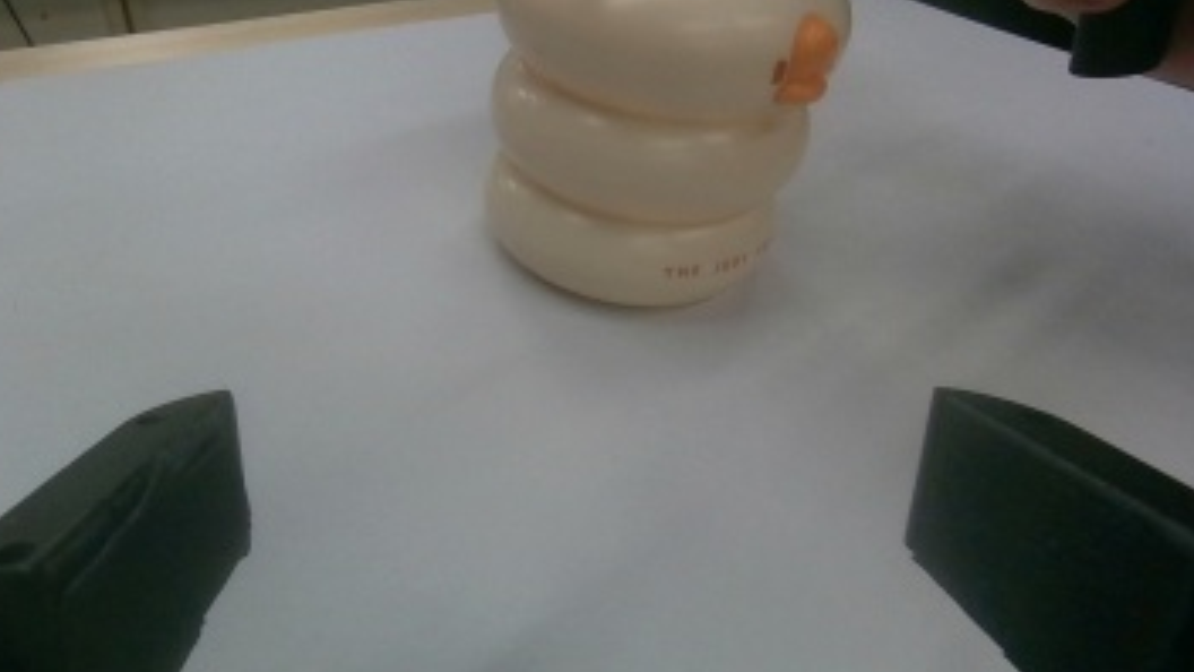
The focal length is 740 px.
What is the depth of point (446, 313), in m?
0.238
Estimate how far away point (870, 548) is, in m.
0.185
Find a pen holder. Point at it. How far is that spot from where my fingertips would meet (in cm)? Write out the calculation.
Where the fingertips would meet: pixel (569, 422), depth ≈ 11.4 cm
Pen holder: pixel (652, 154), depth ≈ 20.5 cm
Ahead = object depth − fingertip depth = 20.5 − 11.4 = 9.1 cm
Right of the fingertips ≈ 3.1 cm
Down from the fingertips ≈ -6.9 cm
Distance = √(ahead² + right² + down²) = √(9.1² + 3.1² + (-6.9)²) = 11.8 cm
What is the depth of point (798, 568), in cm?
17.9
